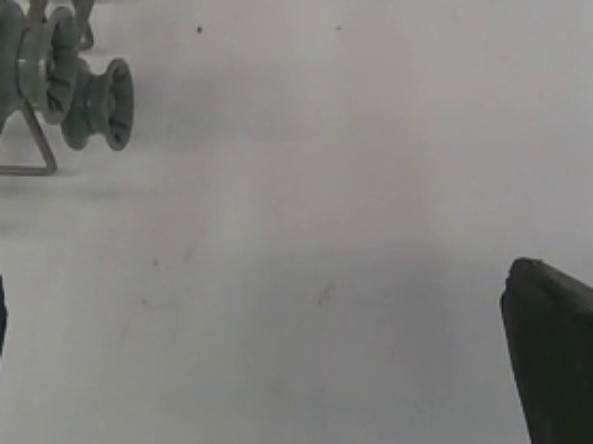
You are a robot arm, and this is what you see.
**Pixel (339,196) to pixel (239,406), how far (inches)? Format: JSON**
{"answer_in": 3.1}

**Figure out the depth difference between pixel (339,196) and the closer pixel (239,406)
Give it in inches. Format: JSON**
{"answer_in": 1.5}

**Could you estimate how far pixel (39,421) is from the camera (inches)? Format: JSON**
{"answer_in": 9.5}

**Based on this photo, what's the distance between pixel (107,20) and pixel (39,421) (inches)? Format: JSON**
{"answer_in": 6.3}

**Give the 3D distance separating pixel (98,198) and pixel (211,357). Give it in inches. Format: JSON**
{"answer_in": 2.7}

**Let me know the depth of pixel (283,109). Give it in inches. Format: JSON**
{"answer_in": 11.8}

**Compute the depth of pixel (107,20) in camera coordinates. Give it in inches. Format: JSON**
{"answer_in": 12.7}

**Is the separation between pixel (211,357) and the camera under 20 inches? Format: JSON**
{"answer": true}

